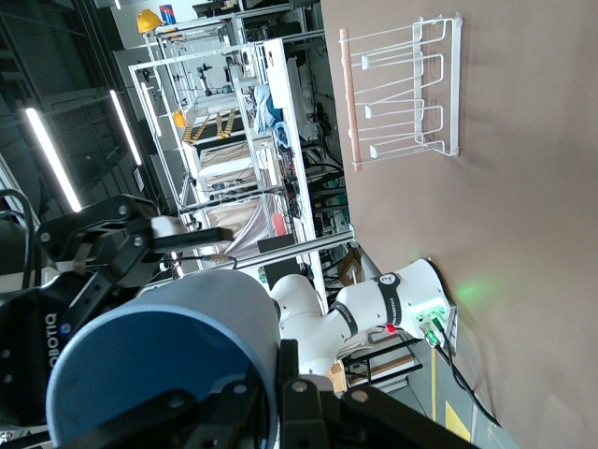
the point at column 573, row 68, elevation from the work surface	0.00 metres
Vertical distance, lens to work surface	0.39 metres
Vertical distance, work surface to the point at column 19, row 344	0.56 metres
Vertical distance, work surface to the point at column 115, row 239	0.49 metres
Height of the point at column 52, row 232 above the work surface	0.53 metres
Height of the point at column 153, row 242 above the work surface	0.46 metres
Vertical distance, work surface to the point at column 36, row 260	0.55 metres
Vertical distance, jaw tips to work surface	0.40 metres
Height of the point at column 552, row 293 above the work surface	0.00 metres
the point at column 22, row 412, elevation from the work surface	0.57 metres
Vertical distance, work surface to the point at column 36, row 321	0.55 metres
